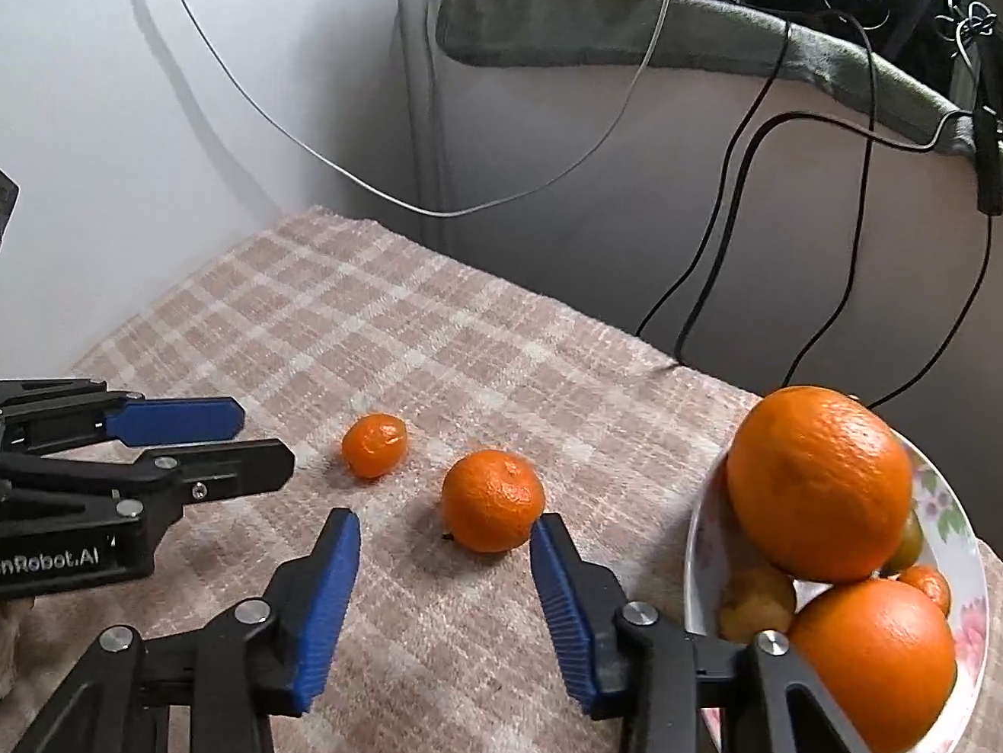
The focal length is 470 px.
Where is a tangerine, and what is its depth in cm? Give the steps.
Position in the image: (493, 499)
Endpoints: (441, 501), (544, 501)
Size in pixels = 544 - 441 = 103 px
Physical size ≈ 3.6 cm
Distance from the camera = focal length * physical size / size in pixels = 470 * 3.6 / 103 = 16.4 cm
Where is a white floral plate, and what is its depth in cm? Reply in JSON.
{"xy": [713, 506], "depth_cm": 13.9}
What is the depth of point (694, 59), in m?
0.213
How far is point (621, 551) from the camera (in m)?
0.165
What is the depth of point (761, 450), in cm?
11.4
